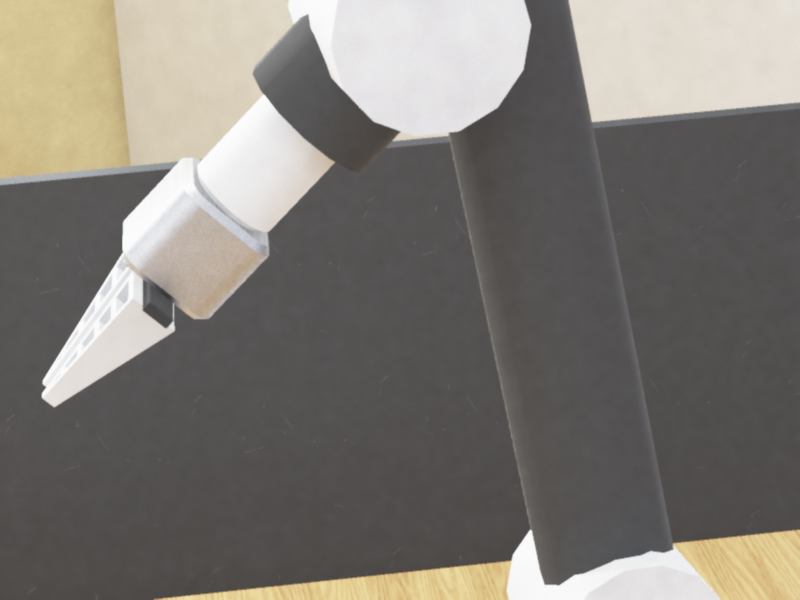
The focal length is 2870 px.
Which is nearest the camera out of the surface at (624,497) and the surface at (478,351)?
Answer: the surface at (624,497)
The surface at (570,56) and the surface at (187,318): which one is nearer to the camera?
Answer: the surface at (570,56)
between the surface at (473,392) and the surface at (252,92) which is further from camera
Answer: the surface at (252,92)
does the camera sit more than 100 centimetres from the surface at (414,581)
Answer: yes
Work out how far the surface at (414,581) is from the surface at (624,497). Report lengths in centimeters.
Answer: roughly 60 centimetres
If you stretched a string from the surface at (187,318) straight to the surface at (570,56), how long would it be? Report lengths in centimeters.
Answer: roughly 79 centimetres
